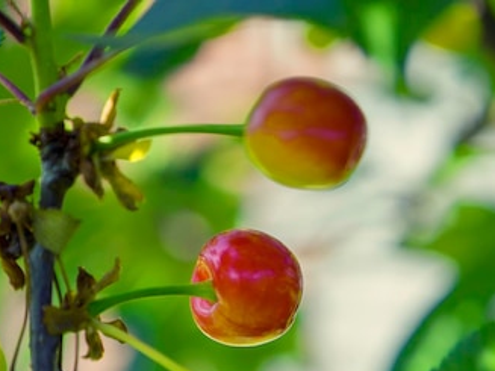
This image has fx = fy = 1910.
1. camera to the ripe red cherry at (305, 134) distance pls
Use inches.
Its depth is about 10.5 in.
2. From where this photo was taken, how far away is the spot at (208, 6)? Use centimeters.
Somewhere near 25.3 cm.
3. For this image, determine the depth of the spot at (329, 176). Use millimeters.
Its depth is about 270 mm.
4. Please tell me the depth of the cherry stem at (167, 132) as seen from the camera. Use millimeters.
It's roughly 273 mm from the lens.
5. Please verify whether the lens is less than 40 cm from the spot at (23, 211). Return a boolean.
True
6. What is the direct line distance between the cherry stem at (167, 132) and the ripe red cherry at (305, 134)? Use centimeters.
Estimated: 2.1 cm.
